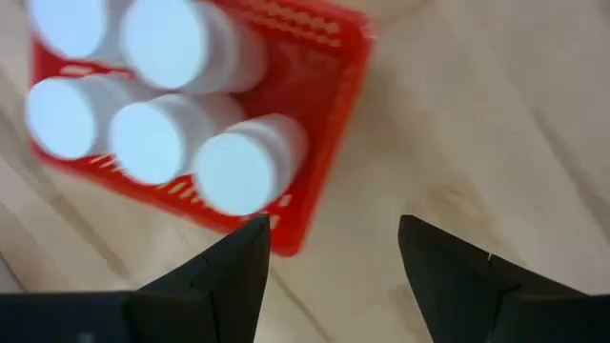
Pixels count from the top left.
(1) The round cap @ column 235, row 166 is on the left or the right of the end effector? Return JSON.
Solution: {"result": "left"}
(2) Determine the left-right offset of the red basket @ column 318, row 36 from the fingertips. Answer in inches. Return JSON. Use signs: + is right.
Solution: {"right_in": -0.2}
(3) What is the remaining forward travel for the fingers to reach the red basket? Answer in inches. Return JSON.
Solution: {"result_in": 3.2}
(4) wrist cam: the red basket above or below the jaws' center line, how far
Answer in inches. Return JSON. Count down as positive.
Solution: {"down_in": -2.7}
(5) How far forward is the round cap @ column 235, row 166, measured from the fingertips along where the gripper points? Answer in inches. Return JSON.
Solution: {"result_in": 1.0}
